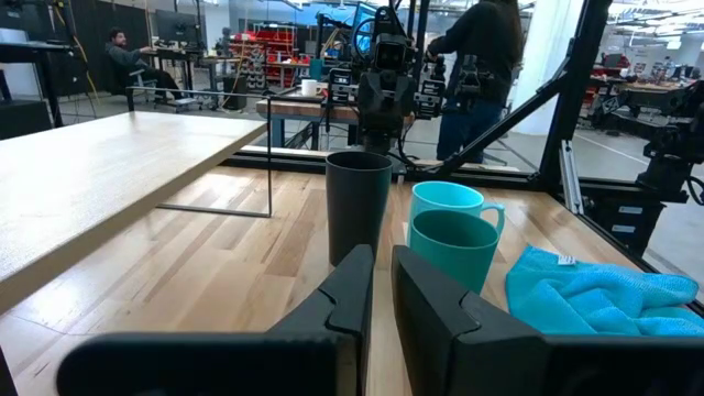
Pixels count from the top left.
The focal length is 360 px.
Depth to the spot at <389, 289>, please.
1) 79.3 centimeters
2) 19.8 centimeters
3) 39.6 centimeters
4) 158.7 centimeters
3
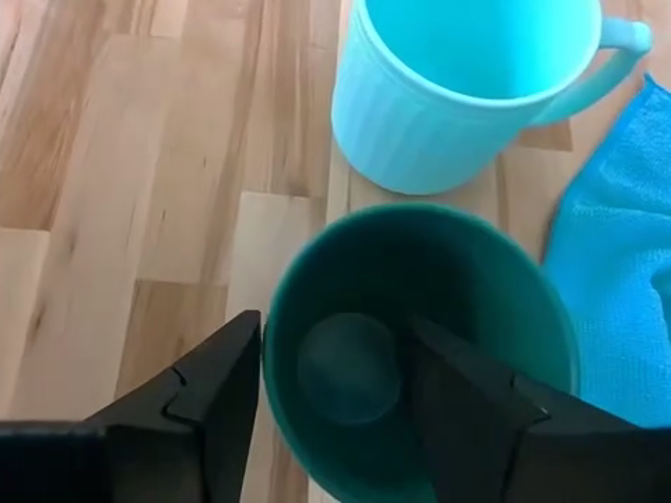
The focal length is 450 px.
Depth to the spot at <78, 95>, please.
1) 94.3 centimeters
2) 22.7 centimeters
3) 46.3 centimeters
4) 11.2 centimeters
2
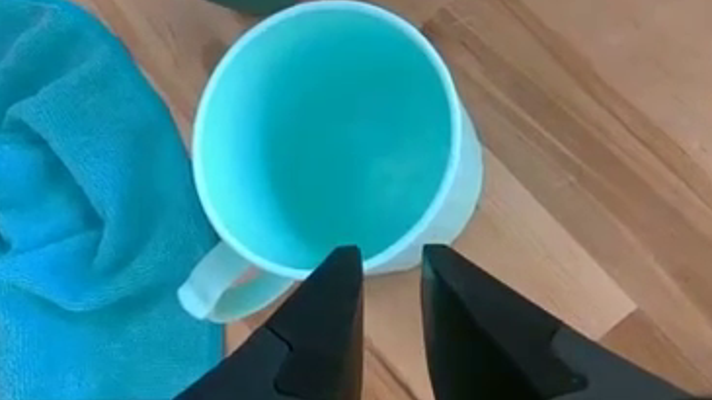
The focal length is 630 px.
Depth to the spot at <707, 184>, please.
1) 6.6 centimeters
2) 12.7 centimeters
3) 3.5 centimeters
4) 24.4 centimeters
4
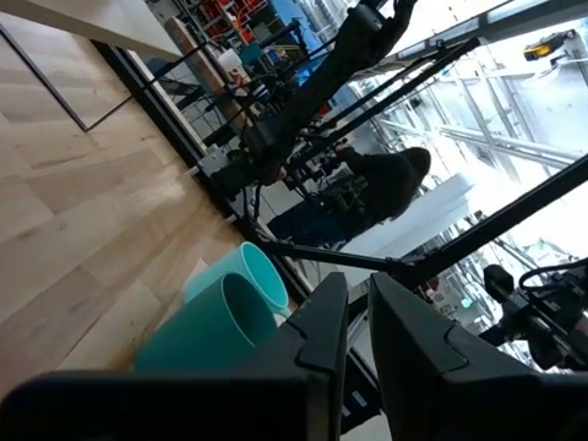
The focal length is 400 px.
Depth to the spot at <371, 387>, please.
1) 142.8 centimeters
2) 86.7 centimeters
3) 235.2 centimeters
2
